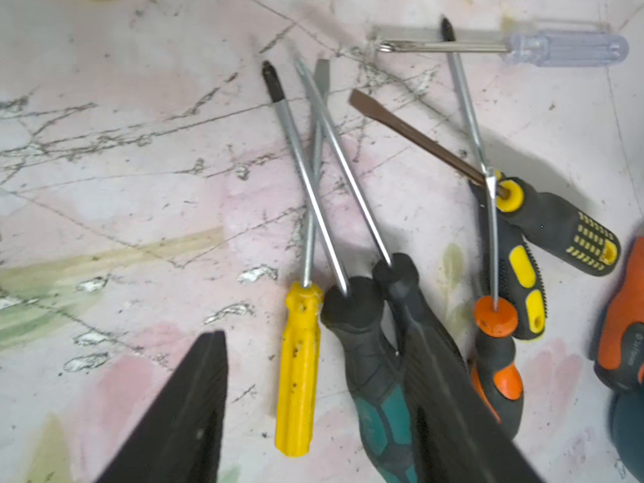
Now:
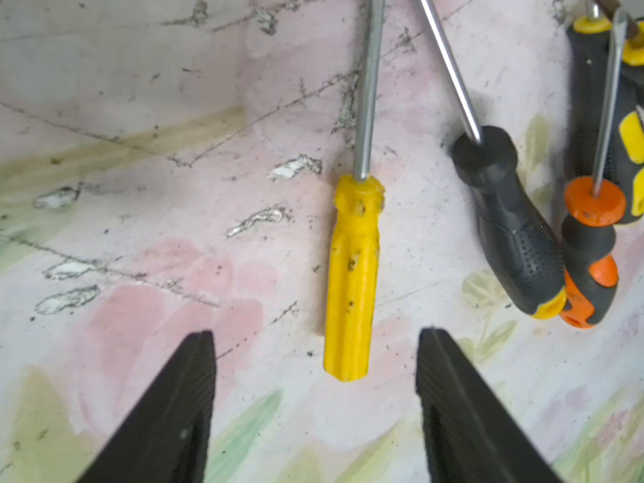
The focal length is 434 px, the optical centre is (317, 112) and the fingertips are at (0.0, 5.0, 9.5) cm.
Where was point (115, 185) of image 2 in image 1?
[130, 277]
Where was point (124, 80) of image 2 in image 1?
[146, 207]
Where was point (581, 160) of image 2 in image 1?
[488, 282]
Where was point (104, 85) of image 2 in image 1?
[133, 210]
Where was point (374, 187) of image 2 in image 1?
[314, 292]
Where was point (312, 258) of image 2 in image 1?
[268, 348]
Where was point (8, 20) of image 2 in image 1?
[83, 169]
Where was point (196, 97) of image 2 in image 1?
[191, 219]
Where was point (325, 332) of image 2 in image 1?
[277, 413]
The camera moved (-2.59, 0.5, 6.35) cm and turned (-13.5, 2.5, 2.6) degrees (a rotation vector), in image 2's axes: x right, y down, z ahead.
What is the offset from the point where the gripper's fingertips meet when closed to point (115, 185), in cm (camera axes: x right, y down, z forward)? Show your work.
Match in image 1: (130, 277)
Lens distortion: small
With the camera's turn undone = (130, 277) rotated by (13.5, -2.5, -2.6) degrees = (124, 178)
Disparity in x = 124 - 115 = 9 px, too small to triangulate
Depth: about 11.8 cm
Right of the camera = (x - centre x) * depth / focal length = (115 - 317) * 11.8 / 434 = -5.5 cm
Down from the camera = (y - centre y) * depth / focal length = (185 - 112) * 11.8 / 434 = 2.0 cm
Offset = (right, down, depth) - fingertips = (-5.5, 2.0, 11.8) - (0.0, 5.0, 9.5) = (-5.5, -3.0, 2.3) cm
Would the fingertips close on that exact spot? no
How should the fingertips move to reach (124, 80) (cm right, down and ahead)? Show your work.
Match in image 1: (146, 207)
Lens distortion: small, but non-square pixels can throw off triangulation
Depth: about 11.1 cm
Right of the camera = (x - centre x) * depth / focal length = (124 - 317) * 11.1 / 434 = -4.9 cm
Down from the camera = (y - centre y) * depth / focal length = (80 - 112) * 11.1 / 434 = -0.8 cm
Offset = (right, down, depth) - fingertips = (-4.9, -0.8, 11.1) - (0.0, 5.0, 9.5) = (-4.9, -5.8, 1.6) cm
Would the fingertips close on that exact spot? no
